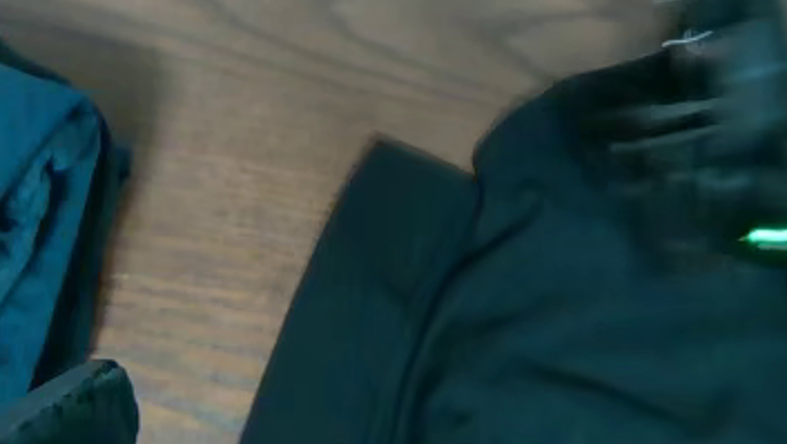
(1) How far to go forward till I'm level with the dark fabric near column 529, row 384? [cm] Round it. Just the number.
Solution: 23
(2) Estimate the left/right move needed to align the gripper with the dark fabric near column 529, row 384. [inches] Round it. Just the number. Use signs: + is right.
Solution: 1
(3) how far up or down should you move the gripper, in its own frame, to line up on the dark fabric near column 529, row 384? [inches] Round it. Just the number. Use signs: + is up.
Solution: -9
